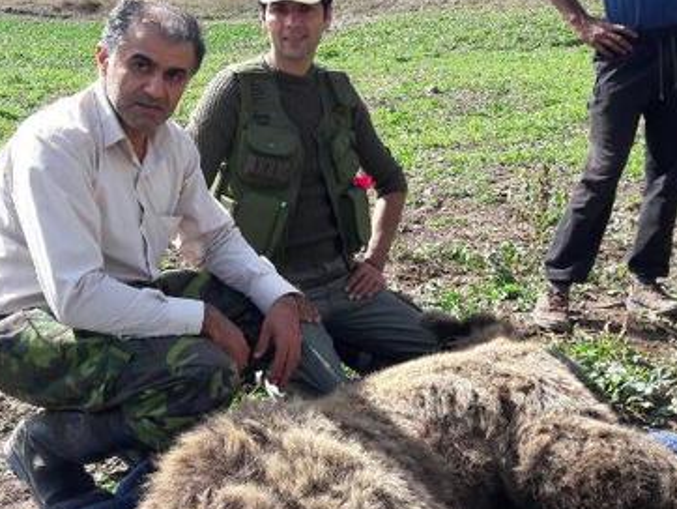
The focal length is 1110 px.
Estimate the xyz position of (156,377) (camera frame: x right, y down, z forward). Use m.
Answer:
(-0.61, 0.41, 3.71)

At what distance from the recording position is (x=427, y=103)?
14321mm

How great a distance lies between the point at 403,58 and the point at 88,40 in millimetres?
10548

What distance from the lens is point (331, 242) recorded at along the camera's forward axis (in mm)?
5044

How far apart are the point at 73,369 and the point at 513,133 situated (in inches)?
350

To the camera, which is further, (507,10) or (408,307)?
(507,10)

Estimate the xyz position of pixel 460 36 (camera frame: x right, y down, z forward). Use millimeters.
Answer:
(2433, -4328, 21906)

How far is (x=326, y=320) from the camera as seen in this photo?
4.94 meters

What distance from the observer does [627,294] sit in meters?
6.30

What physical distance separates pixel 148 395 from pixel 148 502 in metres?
0.65

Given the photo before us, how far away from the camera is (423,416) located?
3.65m

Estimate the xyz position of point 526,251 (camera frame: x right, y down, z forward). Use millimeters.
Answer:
(1229, -19, 7260)

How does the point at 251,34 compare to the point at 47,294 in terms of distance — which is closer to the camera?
the point at 47,294

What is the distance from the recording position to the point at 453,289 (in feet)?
22.0

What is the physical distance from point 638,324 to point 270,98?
2.31 metres

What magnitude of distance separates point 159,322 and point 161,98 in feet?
2.51

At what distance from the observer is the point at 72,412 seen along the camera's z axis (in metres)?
3.84

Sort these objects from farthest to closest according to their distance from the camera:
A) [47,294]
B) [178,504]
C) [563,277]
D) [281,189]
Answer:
1. [563,277]
2. [281,189]
3. [47,294]
4. [178,504]

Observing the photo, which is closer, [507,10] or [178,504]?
[178,504]

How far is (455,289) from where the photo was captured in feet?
22.0

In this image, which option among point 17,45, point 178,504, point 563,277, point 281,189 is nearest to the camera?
point 178,504

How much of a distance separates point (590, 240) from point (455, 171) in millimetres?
4397

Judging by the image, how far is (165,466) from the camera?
3188 millimetres
